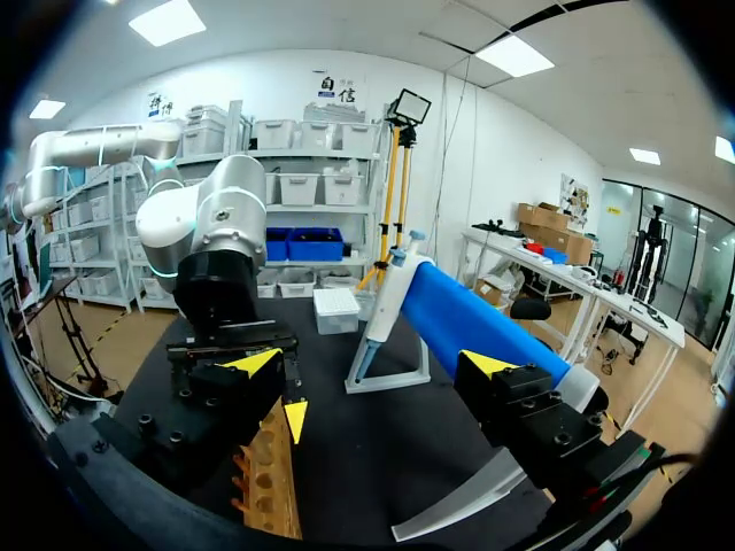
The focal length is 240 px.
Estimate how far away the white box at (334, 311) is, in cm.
57.6
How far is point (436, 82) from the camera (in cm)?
205.7
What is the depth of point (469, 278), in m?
2.90
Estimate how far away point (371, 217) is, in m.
2.28
